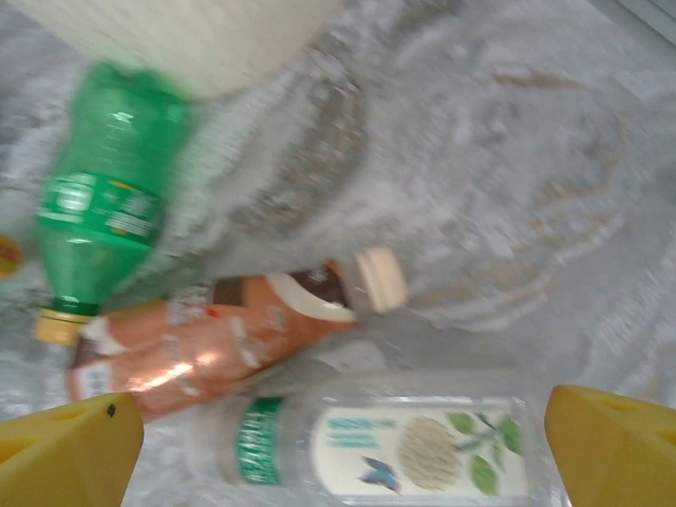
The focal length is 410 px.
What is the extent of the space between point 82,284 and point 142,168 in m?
0.072

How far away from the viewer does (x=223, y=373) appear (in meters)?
0.187

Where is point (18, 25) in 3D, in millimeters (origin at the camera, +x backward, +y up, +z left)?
(-342, 190, 268)

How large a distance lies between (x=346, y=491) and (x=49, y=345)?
8.95 inches

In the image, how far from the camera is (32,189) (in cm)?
30.1

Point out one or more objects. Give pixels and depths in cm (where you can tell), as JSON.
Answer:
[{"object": "brown bottle", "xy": [212, 338], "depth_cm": 18.4}, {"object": "green-capped clear bottle", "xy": [391, 449]}]

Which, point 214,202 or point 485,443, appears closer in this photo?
point 485,443

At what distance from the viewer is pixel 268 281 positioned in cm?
19.9

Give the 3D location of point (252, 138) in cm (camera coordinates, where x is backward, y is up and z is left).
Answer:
(-26.6, 7.4, 5.6)

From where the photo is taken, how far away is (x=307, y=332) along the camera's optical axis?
19.5cm

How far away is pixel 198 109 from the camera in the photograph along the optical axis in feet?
0.922

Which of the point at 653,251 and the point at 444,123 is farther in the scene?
the point at 444,123

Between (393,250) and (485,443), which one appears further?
(393,250)

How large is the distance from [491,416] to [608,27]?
0.735 feet

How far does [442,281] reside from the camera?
221mm

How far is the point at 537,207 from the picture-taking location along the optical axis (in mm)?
217

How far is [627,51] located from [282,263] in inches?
8.86

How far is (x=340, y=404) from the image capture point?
6.59 inches
